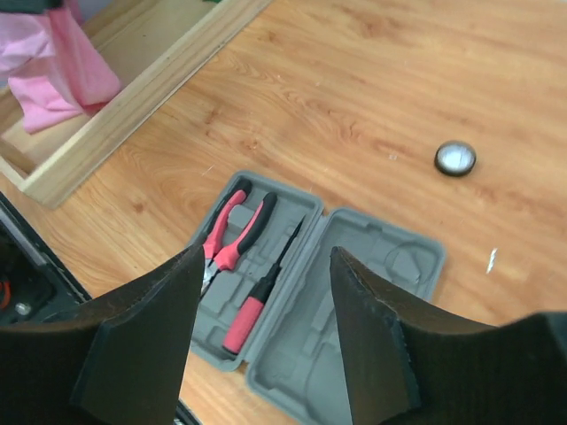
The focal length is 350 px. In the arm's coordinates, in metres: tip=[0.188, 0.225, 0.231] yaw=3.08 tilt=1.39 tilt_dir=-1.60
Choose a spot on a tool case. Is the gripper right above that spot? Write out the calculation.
Tool case: pixel (290, 351)
Spot straight below the gripper: (315, 338)
Error right in the picture ≈ -0.025 m
Error up in the picture ≈ -0.011 m
Picture right, in the arm's axes = (cos(yaw), sin(yaw)) = (cos(3.08), sin(3.08)) = (-0.998, 0.062)
Picture up, in the arm's axes = (-sin(yaw), cos(yaw)) = (-0.062, -0.998)
Move = error right · picture right + error up · picture up = -0.025 · (-0.998, 0.062) + (-0.011) · (-0.062, -0.998) = (0.026, 0.009) m
New position = tip + move = (0.188, 0.225) + (0.026, 0.009) = (0.214, 0.234) m
Length of the move = √(0.026² + 0.009²) = 0.028 m
Lined up (within 0.02 m)? 0.028 ≥ 0.02, so no
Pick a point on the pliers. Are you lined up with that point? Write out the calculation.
Pliers: pixel (221, 258)
Spot straight below the gripper: (315, 338)
Error right in the picture ≈ -0.094 m
Error up in the picture ≈ 0.082 m
Picture right, in the arm's axes = (cos(yaw), sin(yaw)) = (cos(3.08), sin(3.08)) = (-0.998, 0.062)
Picture up, in the arm's axes = (-sin(yaw), cos(yaw)) = (-0.062, -0.998)
Move = error right · picture right + error up · picture up = -0.094 · (-0.998, 0.062) + 0.082 · (-0.062, -0.998) = (0.089, -0.088) m
New position = tip + move = (0.188, 0.225) + (0.089, -0.088) = (0.277, 0.137) m
Length of the move = √(0.089² + (-0.088)²) = 0.125 m
Lined up (within 0.02 m)? 0.125 ≥ 0.02, so no
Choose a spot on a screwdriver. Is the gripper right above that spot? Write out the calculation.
Screwdriver: pixel (241, 328)
Spot straight below the gripper: (315, 338)
Error right in the picture ≈ -0.069 m
Error up in the picture ≈ 0.010 m
Picture right, in the arm's axes = (cos(yaw), sin(yaw)) = (cos(3.08), sin(3.08)) = (-0.998, 0.062)
Picture up, in the arm's axes = (-sin(yaw), cos(yaw)) = (-0.062, -0.998)
Move = error right · picture right + error up · picture up = -0.069 · (-0.998, 0.062) + 0.010 · (-0.062, -0.998) = (0.068, -0.014) m
New position = tip + move = (0.188, 0.225) + (0.068, -0.014) = (0.256, 0.211) m
Length of the move = √(0.068² + (-0.014)²) = 0.069 m
Lined up (within 0.02 m)? 0.069 ≥ 0.02, so no
